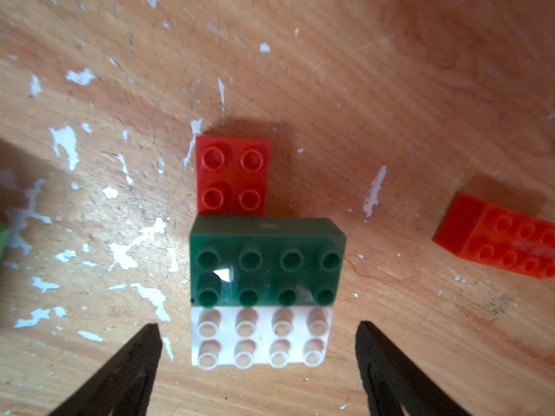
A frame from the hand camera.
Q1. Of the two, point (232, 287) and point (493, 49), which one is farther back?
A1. Point (493, 49)

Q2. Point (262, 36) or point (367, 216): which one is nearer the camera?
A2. Point (262, 36)

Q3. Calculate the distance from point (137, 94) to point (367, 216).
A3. 5.3 in

